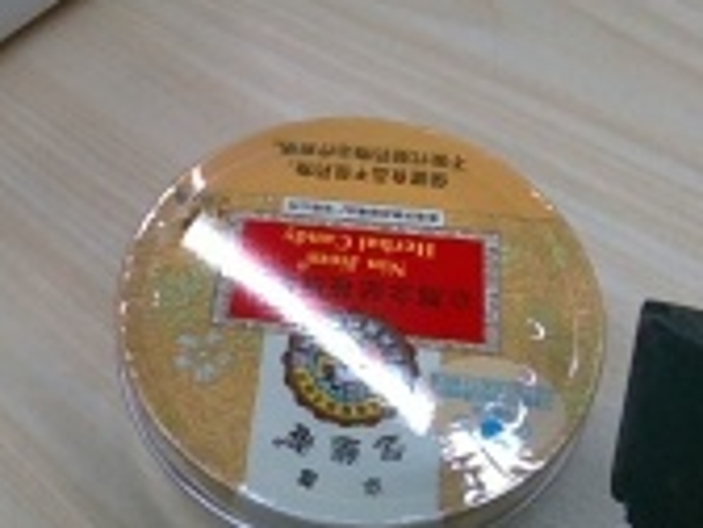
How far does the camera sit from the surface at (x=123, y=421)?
14.5 centimeters.

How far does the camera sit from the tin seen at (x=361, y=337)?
12.9 centimeters.

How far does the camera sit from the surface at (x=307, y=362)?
12.6 centimeters.

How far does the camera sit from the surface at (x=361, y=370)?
12.7 centimeters.

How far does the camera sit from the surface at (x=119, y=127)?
18.1 centimeters.

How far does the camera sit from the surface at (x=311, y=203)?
14.2 centimeters.

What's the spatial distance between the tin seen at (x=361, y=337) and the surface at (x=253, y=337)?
1.5 centimeters.

